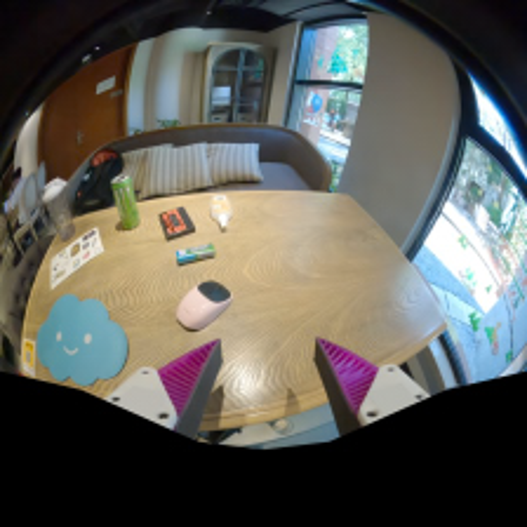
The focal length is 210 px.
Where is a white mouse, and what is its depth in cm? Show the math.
Pixel: (205, 302)
Opposite edges: (188, 291), (214, 318)
Apparent span = sqrt((214 - 188)**2 + (318 - 291)**2) = 37 px
True span ~ 6.2 cm
Depth = focal length * true span / apparent span = 210 * 6.2 / 37 = 35.2 cm
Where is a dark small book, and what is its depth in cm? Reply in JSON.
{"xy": [177, 224], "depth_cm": 48.7}
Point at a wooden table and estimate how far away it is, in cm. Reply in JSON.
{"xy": [307, 271], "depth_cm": 43.9}
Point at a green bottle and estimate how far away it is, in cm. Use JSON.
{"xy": [125, 201], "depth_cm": 42.1}
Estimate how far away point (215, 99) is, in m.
1.822
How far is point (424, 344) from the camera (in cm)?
31.5
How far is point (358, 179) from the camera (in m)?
1.160
